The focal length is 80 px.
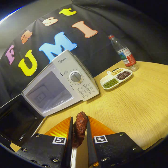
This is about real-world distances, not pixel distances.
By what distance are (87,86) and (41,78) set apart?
20.1cm

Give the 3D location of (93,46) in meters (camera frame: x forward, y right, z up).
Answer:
(0.651, 0.093, 0.406)

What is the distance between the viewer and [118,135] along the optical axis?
6.1 cm

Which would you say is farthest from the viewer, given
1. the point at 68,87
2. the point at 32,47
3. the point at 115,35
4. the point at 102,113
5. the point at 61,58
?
the point at 32,47

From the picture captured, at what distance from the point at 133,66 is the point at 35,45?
959mm

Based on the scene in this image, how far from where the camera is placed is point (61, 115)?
344 mm

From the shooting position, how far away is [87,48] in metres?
0.657

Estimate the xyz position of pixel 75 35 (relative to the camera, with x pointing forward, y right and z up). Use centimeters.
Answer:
(62.3, -7.3, 55.9)

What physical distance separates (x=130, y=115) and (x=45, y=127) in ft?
1.306

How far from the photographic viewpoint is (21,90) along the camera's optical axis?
2.616ft

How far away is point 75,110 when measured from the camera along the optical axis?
12.71 inches

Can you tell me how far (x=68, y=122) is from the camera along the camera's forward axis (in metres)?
0.113

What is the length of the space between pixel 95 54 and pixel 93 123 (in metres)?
0.691

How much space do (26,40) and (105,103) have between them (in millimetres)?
1176

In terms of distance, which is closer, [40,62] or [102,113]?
[102,113]

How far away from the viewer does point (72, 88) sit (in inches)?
12.13

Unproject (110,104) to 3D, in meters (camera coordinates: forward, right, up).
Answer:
(0.238, 0.090, -0.078)

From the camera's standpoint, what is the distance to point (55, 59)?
0.265m

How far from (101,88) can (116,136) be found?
0.313 metres

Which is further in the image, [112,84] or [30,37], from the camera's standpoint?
[30,37]

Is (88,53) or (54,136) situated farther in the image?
(88,53)

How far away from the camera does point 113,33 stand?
584 mm

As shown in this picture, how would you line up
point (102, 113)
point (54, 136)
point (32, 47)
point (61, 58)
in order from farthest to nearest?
point (32, 47) > point (61, 58) > point (102, 113) > point (54, 136)
